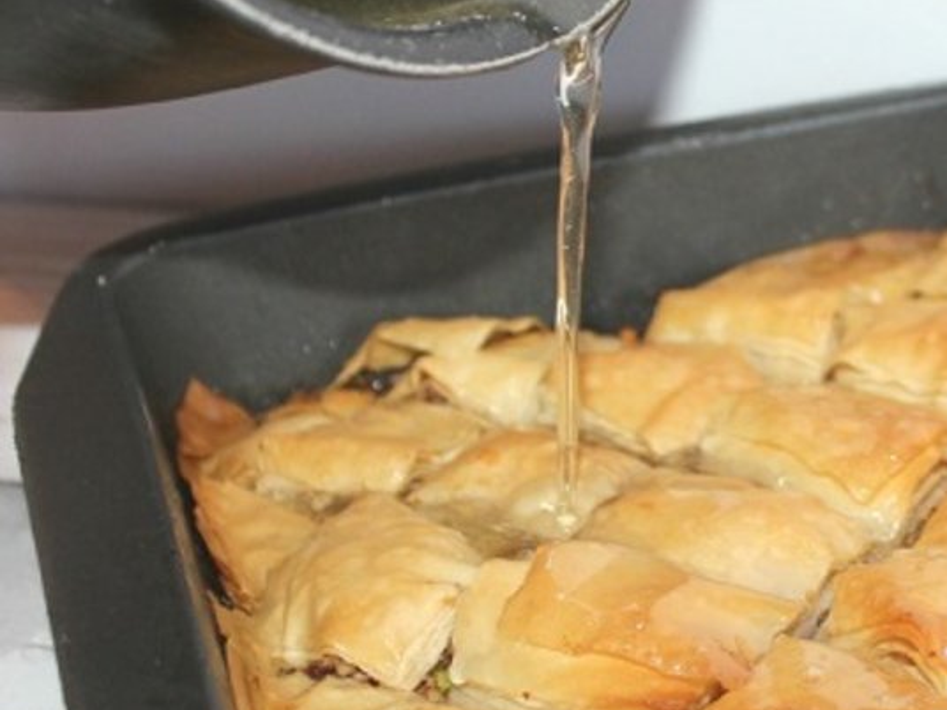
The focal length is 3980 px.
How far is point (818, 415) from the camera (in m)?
0.661
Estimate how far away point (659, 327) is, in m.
0.697
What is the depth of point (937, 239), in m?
0.717
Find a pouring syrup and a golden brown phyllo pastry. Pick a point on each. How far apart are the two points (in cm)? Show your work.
Pouring syrup: at (575, 235), depth ≈ 64.5 cm
Golden brown phyllo pastry: at (797, 544), depth ≈ 63.1 cm
Gap in the image plane ≈ 6.2 cm
Depth gap = 64.5 − 63.1 = 1.4 cm
Distance = √(gap in the image plane² + depth gap²) = √(6.2² + 1.4²) = 6.4 cm
